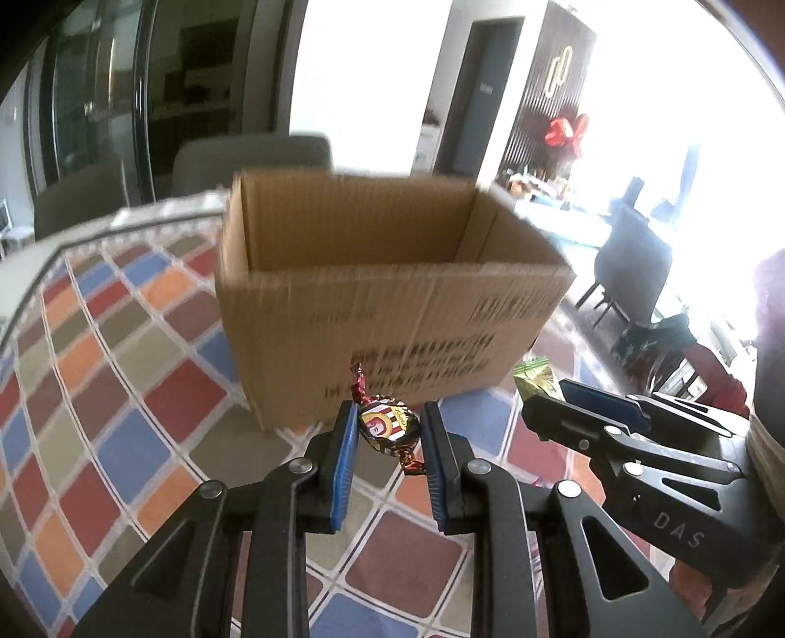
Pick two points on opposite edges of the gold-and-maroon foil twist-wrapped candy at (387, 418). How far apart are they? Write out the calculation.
Real span ≈ 2.2 cm
Edges: (367, 441), (403, 402)
Span in the image = √((403 − 367)² + (441 − 402)²) = 53 px
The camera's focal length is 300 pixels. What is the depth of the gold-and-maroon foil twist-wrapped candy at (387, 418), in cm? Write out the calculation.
Depth = focal length × real span / span in the image = 300 × 2.2 / 53 = 12.5 cm
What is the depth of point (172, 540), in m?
0.046
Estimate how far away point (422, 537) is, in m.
0.186
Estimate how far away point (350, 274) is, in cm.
13.1
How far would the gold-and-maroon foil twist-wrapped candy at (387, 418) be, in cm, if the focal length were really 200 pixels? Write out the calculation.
Depth = focal length × real span / span in the image = 200 × 2.2 / 53 = 8.3 cm
